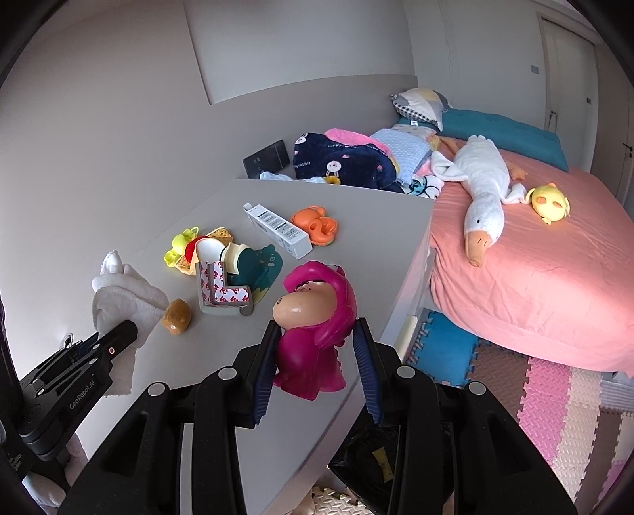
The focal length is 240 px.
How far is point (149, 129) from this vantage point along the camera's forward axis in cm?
35.5

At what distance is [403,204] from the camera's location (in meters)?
0.361

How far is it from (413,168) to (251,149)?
1.890 feet

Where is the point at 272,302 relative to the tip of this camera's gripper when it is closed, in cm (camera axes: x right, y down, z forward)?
(-5.1, 0.3, 13.8)

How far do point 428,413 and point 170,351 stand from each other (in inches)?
10.97

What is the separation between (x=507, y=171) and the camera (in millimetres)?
768

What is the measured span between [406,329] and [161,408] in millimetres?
562

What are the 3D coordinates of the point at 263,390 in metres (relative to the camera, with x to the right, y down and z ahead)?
(-0.020, 0.045, 0.078)

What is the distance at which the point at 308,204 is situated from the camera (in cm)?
41.1

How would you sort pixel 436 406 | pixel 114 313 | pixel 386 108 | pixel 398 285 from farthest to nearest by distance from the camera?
1. pixel 386 108
2. pixel 398 285
3. pixel 114 313
4. pixel 436 406

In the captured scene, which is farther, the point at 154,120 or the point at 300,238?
the point at 154,120

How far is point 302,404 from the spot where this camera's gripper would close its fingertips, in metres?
0.093

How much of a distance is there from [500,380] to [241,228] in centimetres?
106.1

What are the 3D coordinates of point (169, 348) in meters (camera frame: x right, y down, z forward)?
(-0.176, 0.098, 0.239)

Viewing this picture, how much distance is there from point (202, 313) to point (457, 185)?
1.035 m

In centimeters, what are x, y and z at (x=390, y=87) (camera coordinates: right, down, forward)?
(52.3, -128.2, 133.0)

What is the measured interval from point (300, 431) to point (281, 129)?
768mm

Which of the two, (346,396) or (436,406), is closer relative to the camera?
(436,406)

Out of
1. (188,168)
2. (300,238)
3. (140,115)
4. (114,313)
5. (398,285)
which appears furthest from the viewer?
(188,168)

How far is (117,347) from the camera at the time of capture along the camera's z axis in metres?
0.131

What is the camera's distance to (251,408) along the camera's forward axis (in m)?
0.065

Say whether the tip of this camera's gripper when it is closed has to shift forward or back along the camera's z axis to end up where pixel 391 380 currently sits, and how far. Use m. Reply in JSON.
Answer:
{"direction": "back", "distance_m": 0.056}

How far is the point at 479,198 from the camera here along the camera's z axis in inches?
26.43

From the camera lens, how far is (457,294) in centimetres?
75.9

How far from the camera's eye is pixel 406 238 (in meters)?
0.303

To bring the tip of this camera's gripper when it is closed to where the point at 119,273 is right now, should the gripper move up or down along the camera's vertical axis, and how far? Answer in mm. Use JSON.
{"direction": "up", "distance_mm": 31}

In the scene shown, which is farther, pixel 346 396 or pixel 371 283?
pixel 371 283
